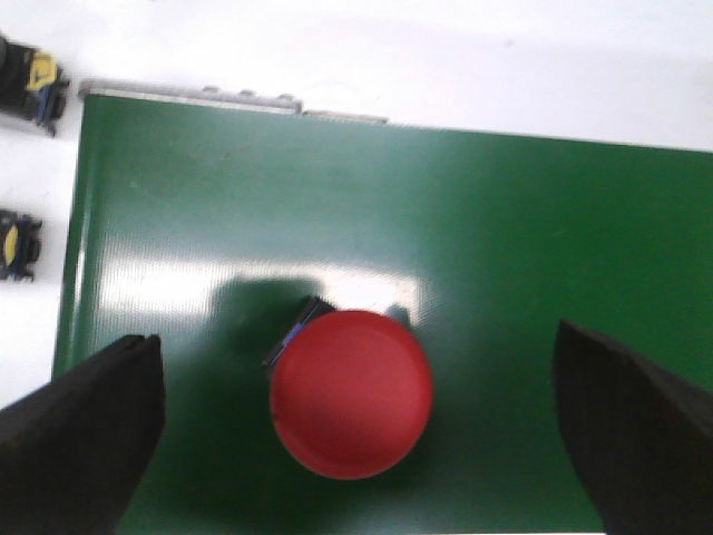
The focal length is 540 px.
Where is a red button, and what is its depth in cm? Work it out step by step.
Location: (352, 379)
Edge pixels: (351, 311), (351, 478)
Apparent size = 478 - 311 = 167 px
Real size ≈ 3.9 cm
Depth = focal length × real size / apparent size = 540 × 3.9 / 167 = 12.6 cm
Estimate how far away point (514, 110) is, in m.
0.289
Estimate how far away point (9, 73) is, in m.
0.217
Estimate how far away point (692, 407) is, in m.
0.070
